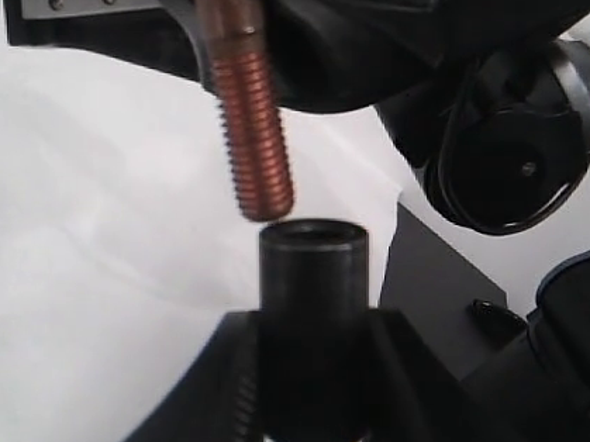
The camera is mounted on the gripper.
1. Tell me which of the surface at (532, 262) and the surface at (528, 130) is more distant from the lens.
The surface at (532, 262)
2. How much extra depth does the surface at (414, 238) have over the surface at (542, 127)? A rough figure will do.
Approx. 0.46 m
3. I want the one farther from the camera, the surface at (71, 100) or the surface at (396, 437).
The surface at (71, 100)
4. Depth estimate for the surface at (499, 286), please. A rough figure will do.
Approx. 0.77 m
